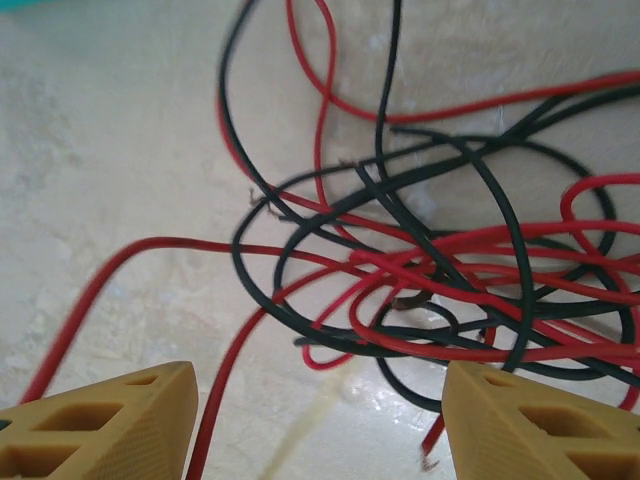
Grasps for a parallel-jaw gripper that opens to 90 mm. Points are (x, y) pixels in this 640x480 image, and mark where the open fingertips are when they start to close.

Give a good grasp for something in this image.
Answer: [[233, 395], [240, 340]]

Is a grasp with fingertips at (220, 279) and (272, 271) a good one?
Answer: No

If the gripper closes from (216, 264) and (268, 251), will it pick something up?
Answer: Yes

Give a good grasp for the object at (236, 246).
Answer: [[217, 260], [267, 254]]

